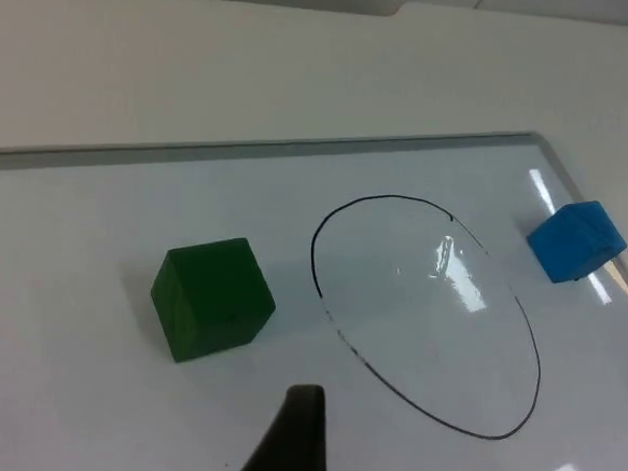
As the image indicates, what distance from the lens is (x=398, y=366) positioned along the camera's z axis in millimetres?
457

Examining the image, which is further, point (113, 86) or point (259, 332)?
point (113, 86)

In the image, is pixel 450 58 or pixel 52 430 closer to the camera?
pixel 52 430

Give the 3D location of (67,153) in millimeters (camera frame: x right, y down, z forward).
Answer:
(-164, -55, 448)

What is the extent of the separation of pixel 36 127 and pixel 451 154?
363mm

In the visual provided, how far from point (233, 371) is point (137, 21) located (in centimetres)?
31.9

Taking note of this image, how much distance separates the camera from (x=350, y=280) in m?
0.485

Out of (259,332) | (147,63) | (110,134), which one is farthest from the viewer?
(147,63)

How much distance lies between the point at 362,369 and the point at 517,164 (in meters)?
0.322

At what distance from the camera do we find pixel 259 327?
0.392 meters

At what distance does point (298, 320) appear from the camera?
44.6 cm

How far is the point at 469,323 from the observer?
509 mm

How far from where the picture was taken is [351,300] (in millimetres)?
475

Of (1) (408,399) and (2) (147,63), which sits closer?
(1) (408,399)

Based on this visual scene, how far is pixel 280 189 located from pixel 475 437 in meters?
0.229

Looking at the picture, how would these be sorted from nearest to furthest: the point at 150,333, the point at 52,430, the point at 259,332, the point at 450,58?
the point at 52,430 < the point at 150,333 < the point at 259,332 < the point at 450,58

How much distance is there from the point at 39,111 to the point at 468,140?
1.278ft

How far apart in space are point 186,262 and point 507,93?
1.655 feet

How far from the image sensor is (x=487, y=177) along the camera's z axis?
2.070 feet

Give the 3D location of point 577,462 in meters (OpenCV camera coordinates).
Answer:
(0.190, 0.164, 0.475)

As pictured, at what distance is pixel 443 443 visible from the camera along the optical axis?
438 mm

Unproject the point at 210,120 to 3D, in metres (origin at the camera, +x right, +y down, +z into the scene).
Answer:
(-0.082, -0.091, 0.527)

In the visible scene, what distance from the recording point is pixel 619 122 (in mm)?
816
